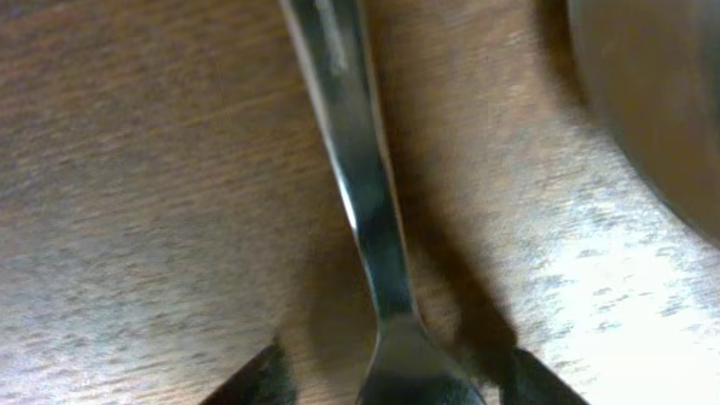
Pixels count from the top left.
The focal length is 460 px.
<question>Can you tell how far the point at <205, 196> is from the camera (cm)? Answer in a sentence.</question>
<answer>The z-distance from the camera to the point at <205, 196> is 8.4 cm.</answer>
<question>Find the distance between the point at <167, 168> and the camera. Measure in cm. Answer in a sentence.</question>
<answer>The estimated depth of the point at <167, 168> from the camera is 8.2 cm.</answer>
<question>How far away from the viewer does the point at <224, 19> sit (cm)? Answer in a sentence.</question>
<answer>The depth at the point at <224, 19> is 7.3 cm.</answer>
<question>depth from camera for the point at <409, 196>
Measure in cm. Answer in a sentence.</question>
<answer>The distance from the camera to the point at <409, 196> is 8.2 cm.</answer>
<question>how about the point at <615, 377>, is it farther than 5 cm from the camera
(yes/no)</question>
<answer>Yes.</answer>
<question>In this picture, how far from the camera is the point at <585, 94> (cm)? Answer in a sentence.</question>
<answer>The point at <585, 94> has a depth from the camera of 7.3 cm.</answer>
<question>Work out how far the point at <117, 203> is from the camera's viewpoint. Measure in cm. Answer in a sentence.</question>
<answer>The distance from the camera to the point at <117, 203> comes out to 8.5 cm.</answer>
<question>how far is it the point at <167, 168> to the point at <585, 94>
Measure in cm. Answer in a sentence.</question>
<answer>distance from the point at <167, 168> to the point at <585, 94> is roughly 7.2 cm</answer>
